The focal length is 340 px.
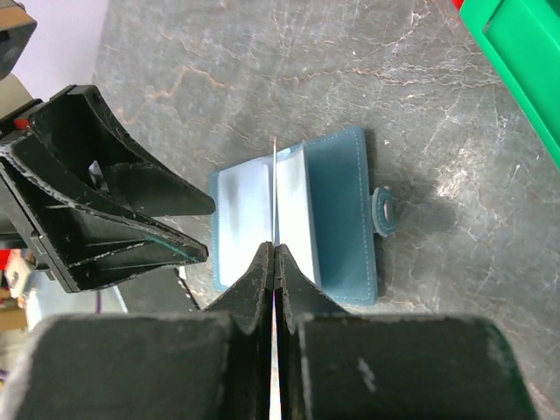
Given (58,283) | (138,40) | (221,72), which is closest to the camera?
(221,72)

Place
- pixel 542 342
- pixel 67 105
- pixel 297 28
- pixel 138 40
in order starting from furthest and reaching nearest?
pixel 138 40, pixel 297 28, pixel 67 105, pixel 542 342

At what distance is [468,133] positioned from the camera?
16.7 cm

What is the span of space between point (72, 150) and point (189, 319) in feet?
0.74

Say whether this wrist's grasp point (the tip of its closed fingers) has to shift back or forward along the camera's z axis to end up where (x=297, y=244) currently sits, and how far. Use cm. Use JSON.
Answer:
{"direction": "forward", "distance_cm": 7.6}

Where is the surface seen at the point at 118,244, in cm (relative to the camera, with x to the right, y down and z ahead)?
(-9.8, 2.0, 21.0)

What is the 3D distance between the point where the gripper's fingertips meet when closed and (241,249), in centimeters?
11.8

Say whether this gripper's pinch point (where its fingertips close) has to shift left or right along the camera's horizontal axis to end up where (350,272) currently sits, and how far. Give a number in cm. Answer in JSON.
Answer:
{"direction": "right", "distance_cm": 4.5}

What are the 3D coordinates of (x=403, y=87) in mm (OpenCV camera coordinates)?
(70, -69, 190)

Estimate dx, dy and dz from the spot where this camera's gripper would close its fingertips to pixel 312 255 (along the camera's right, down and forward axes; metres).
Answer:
(0.023, 0.010, 0.062)

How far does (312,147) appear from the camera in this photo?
22.7cm

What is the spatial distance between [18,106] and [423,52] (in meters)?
0.23

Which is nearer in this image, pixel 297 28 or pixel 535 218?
pixel 535 218

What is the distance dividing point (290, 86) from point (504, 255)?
0.17 meters

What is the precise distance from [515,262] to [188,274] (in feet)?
0.90

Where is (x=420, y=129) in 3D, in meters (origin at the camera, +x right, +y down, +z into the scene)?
(0.076, -0.044, 0.184)

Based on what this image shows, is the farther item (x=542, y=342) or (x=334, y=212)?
(x=334, y=212)

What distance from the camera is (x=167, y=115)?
37.4cm

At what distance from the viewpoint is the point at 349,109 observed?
0.21m

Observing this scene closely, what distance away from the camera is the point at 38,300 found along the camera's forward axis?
29.71 inches

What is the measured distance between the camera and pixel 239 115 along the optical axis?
0.29 meters

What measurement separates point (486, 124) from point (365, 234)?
8.2 centimetres

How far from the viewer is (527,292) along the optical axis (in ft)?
0.49

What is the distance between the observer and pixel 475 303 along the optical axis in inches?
6.44

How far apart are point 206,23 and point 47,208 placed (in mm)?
234

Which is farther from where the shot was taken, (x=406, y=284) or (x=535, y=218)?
(x=406, y=284)

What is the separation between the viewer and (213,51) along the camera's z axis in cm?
31.7
